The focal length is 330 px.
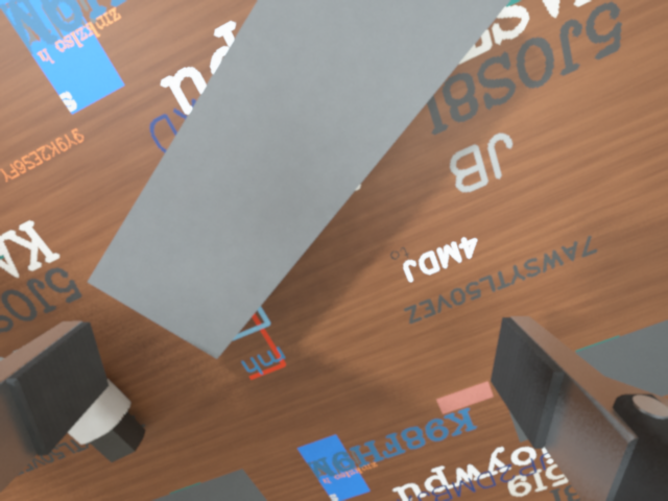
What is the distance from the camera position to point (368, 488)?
0.508ft

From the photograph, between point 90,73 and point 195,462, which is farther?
point 195,462

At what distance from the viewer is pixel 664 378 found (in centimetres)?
13.5

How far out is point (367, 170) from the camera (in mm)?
82

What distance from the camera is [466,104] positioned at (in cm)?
9.8

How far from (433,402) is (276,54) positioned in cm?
13.7

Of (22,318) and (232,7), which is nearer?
(232,7)

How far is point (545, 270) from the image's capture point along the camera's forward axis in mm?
117

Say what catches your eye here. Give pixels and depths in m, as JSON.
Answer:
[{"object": "block", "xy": [278, 152], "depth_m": 0.080}]

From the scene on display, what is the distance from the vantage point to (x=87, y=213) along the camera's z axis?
108 mm

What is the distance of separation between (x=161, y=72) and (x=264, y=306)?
80mm

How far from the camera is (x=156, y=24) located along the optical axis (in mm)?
90

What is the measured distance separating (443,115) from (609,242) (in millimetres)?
75

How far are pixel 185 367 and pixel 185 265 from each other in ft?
0.201

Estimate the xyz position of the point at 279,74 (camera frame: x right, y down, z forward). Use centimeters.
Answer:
(-1.2, -4.0, 7.4)

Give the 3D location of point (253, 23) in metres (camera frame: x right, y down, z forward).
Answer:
(-0.017, -0.049, 0.071)

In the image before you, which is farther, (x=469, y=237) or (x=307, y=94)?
(x=469, y=237)

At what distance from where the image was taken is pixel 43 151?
3.98 inches
